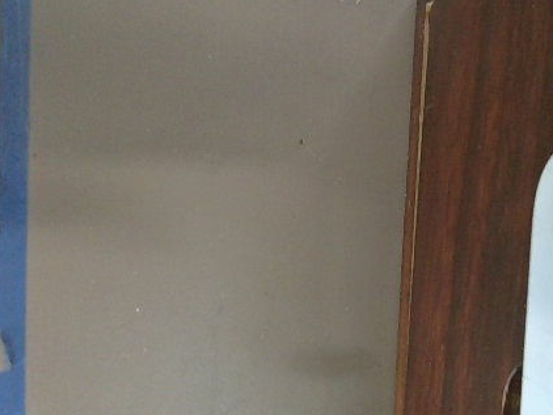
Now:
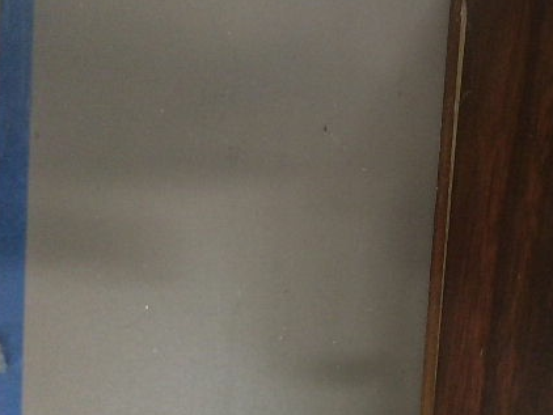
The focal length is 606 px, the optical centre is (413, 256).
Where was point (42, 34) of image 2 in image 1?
[36, 66]
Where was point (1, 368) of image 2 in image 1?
[6, 367]
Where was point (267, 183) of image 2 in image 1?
[246, 195]
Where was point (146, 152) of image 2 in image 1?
[133, 169]
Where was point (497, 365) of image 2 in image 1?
[456, 359]
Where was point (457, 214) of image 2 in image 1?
[424, 219]
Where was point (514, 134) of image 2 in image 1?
[467, 145]
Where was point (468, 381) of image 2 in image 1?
[433, 374]
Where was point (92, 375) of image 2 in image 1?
[88, 372]
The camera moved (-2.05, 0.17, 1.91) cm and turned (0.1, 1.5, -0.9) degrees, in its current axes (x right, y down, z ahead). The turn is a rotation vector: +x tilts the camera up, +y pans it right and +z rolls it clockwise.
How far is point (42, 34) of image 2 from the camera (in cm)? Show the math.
In image 1: (36, 66)
Lens distortion: small
Corrected for the turn = (36, 66) rotated by (-0.1, -1.5, 0.9) degrees = (17, 58)
Disparity in x = 17 - 42 = -25 px
Pixels from centre = 17 - 413 = -396 px
Depth = (focal length * move right - pixels from centre * move ahead) / disparity = (606 * (-2.05) - (-396) * 1.91) / (-25) = (-1242.3 - (-756.36)) / (-25) = -485.94 / (-25) = 19.4 cm
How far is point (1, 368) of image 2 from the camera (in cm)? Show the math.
In image 1: (6, 367)
Lens distortion: small
Corrected for the turn = (6, 367) rotated by (-0.1, -1.5, 0.9) degrees = (-19, 363)
Disparity in x = -19 - 1 = -20 px
Pixels from centre = -19 - 413 = -432 px
Depth = (focal length * move right - pixels from centre * move ahead) / disparity = (606 * (-2.05) - (-432) * 1.91) / (-20) = (-1242.3 - (-825.12)) / (-20) = -417.18 / (-20) = 20.9 cm
